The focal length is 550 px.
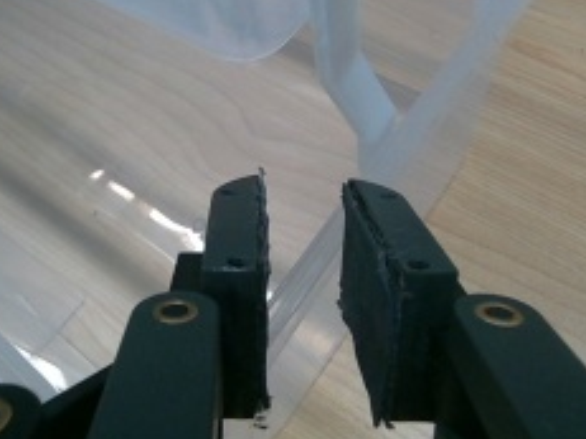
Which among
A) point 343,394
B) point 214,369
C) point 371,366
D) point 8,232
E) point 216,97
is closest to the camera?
point 214,369

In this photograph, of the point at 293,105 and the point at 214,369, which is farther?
the point at 293,105

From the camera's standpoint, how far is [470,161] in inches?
9.15

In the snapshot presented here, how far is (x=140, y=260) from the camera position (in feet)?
0.739

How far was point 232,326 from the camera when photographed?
79 mm

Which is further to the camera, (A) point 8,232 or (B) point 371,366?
(A) point 8,232

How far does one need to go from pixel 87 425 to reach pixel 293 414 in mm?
136

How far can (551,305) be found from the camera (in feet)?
0.662

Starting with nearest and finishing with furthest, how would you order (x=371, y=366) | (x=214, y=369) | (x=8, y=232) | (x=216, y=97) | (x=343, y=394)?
(x=214, y=369), (x=371, y=366), (x=343, y=394), (x=8, y=232), (x=216, y=97)

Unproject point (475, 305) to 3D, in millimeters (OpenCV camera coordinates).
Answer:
(24, 11, 75)

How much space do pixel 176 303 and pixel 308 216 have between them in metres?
0.156

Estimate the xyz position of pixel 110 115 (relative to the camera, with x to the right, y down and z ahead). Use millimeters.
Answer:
(-90, -51, 264)

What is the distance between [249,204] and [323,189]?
138 millimetres

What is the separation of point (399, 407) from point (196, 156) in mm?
184

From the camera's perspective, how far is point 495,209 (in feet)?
0.725

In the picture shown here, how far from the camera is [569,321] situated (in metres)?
0.199

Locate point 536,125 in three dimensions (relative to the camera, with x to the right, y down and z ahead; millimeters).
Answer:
(102, -40, 237)

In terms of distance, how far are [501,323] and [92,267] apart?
0.189 meters

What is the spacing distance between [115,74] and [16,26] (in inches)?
3.25

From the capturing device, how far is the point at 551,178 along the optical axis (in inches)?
8.86

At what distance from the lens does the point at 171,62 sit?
0.277 meters

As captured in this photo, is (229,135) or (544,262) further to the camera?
(229,135)

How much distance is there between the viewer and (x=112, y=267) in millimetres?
225
